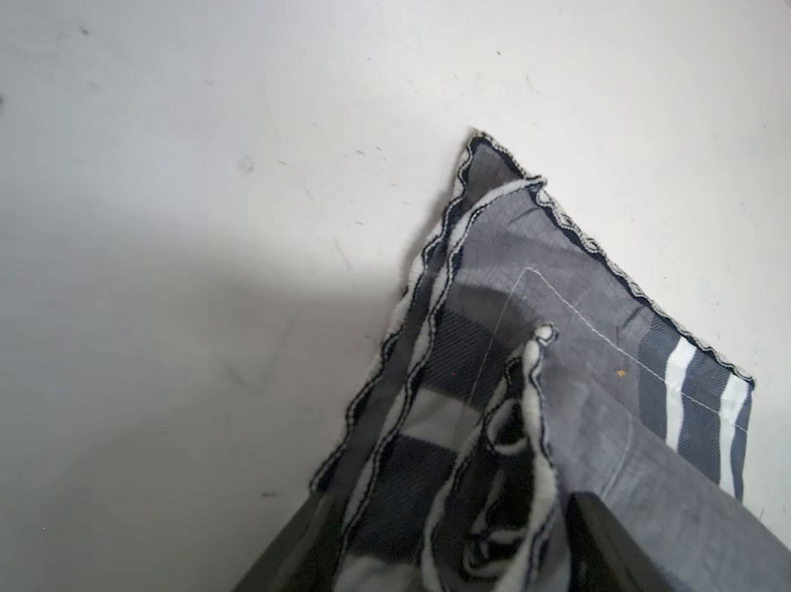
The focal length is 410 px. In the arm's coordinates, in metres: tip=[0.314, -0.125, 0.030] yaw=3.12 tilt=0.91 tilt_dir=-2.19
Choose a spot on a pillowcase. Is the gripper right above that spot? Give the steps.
Pillowcase: pixel (570, 302)
Where the gripper would land: (454, 508)
Gap right in the image ≈ 0.063 m
Gap up in the image ≈ 0.055 m
Image right, in the arm's axes = (cos(yaw), sin(yaw)) = (cos(3.12), sin(3.12)) = (-1.000, 0.022)
Image up, in the arm's axes = (-sin(yaw), cos(yaw)) = (-0.022, -1.000)
Move = gap right * image right + gap up * image up = 0.063 * (-1.000, 0.022) + 0.055 * (-0.022, -1.000) = (-0.064, -0.054) m
New position = tip + move = (0.314, -0.125) + (-0.064, -0.054) = (0.250, -0.179) m
Length of the move = sqrt((-0.064)^2 + (-0.054)^2) = 0.084 m
Lined up (within 0.02 m)? 0.084 >= 0.02, so no
